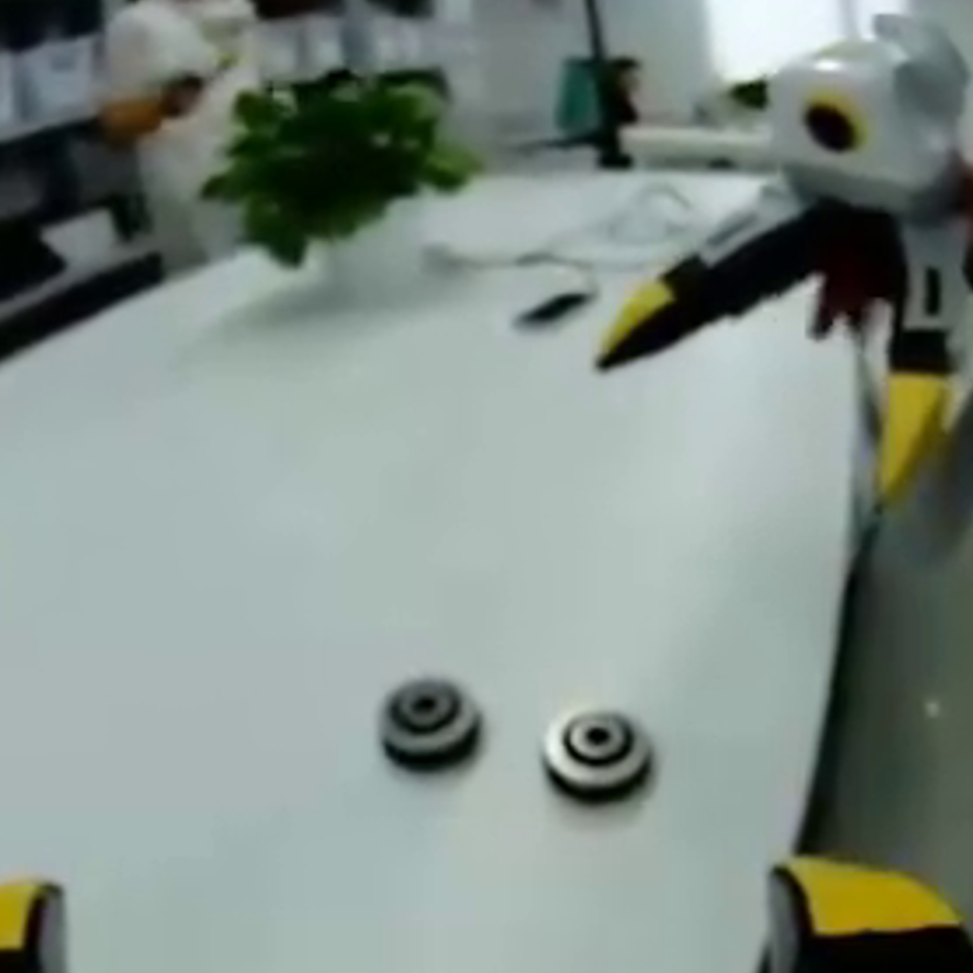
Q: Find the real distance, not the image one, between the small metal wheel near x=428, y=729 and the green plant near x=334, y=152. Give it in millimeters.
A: Around 732 mm, point to point.
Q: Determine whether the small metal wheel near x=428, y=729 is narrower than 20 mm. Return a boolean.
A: False
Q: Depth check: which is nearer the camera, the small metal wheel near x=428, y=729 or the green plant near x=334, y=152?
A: I'd say the small metal wheel.
